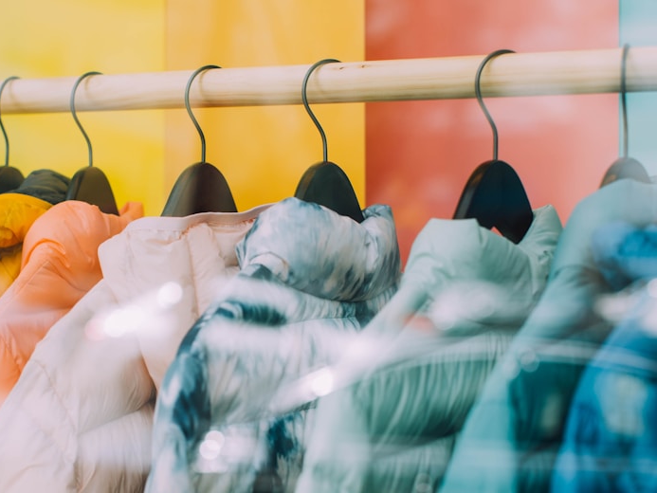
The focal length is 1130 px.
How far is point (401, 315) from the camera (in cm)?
75.4
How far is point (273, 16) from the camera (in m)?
1.101
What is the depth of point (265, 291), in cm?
77.2
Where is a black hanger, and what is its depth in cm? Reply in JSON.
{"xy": [496, 185], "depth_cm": 85.2}
